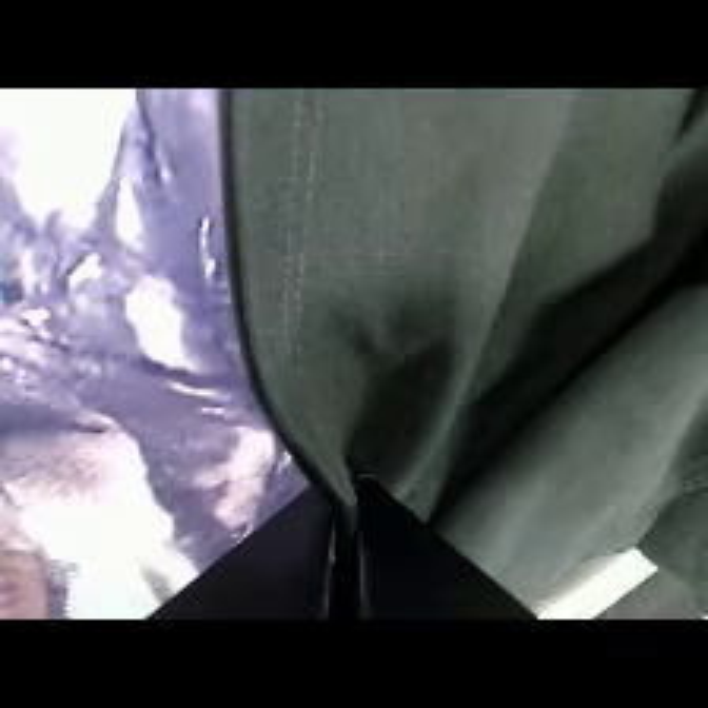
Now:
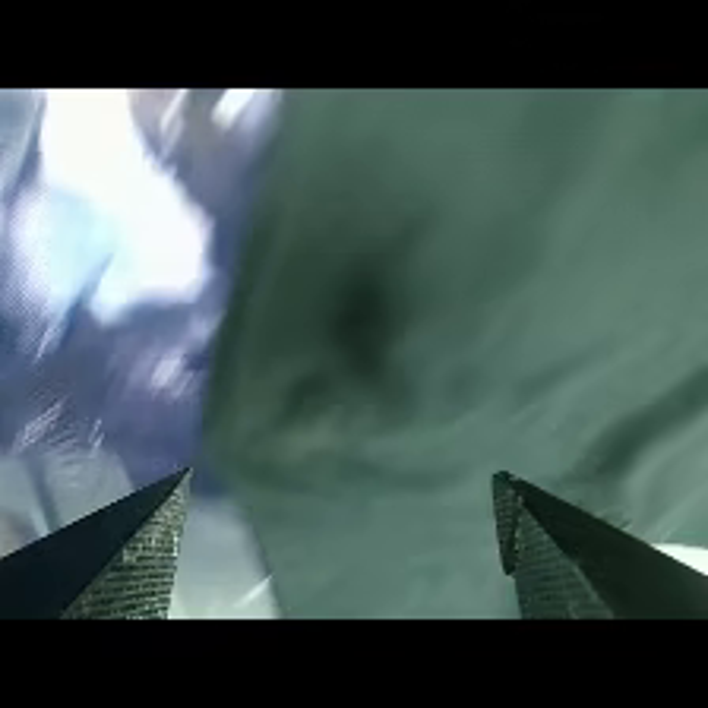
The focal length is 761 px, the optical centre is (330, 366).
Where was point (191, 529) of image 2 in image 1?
out of view
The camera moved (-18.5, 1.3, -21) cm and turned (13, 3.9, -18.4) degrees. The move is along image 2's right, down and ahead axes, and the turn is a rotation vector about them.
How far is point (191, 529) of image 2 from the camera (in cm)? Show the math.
Same point in image 1: out of view, so can't triangulate
Estimated depth ≈ 27.6 cm
